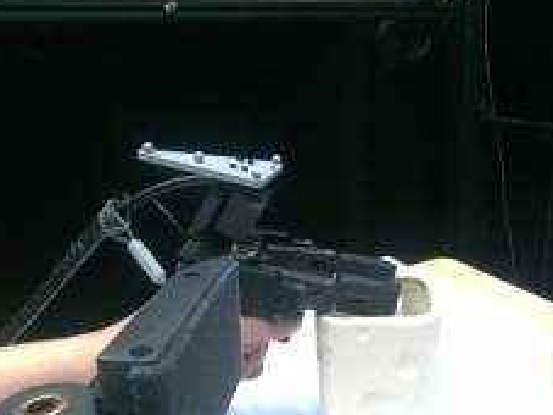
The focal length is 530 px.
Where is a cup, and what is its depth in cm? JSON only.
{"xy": [378, 382], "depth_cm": 33.7}
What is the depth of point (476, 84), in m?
1.455
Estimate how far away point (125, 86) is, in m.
1.078
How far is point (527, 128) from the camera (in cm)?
133.9
